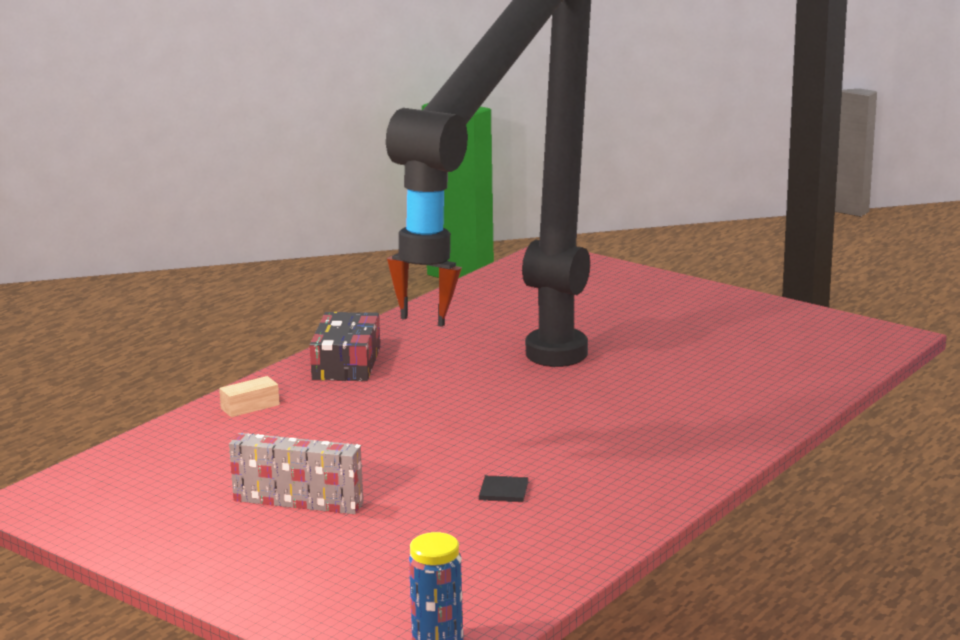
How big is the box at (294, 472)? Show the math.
Actual size ≈ 19.5 cm
Opposite edges: (231, 466), (362, 480)
Apparent size = √((362 − 231)² + (480 − 466)²) = 132 px
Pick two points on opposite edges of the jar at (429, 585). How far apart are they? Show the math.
Actual size ≈ 6.2 cm
Opposite edges: (410, 586), (461, 585)
Apparent size = √((461 − 410)² + (586 − 585)²) = 51 px
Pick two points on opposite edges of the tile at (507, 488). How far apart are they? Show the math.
Actual size ≈ 6.6 cm
Opposite edges: (481, 487), (526, 489)
Apparent size = √((526 − 481)² + (489 − 487)²) = 45 px
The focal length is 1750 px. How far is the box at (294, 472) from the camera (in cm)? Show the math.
Depth = focal length × actual size / apparent size = 1750 × 19.5 / 132 = 258.5 cm
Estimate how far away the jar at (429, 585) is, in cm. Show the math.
Depth = focal length × actual size / apparent size = 1750 × 6.2 / 51 = 212.7 cm
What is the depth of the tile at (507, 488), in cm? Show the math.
Depth = focal length × actual size / apparent size = 1750 × 6.6 / 45 = 256.7 cm
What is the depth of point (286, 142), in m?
5.23
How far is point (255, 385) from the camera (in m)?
2.86
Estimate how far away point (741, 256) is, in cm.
530.1
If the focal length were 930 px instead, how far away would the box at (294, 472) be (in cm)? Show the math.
Depth = focal length × actual size / apparent size = 930 × 19.5 / 132 = 137.4 cm
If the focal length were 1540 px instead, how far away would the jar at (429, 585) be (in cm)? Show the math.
Depth = focal length × actual size / apparent size = 1540 × 6.2 / 51 = 187.2 cm
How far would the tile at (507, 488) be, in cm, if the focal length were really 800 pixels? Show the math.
Depth = focal length × actual size / apparent size = 800 × 6.6 / 45 = 117.3 cm
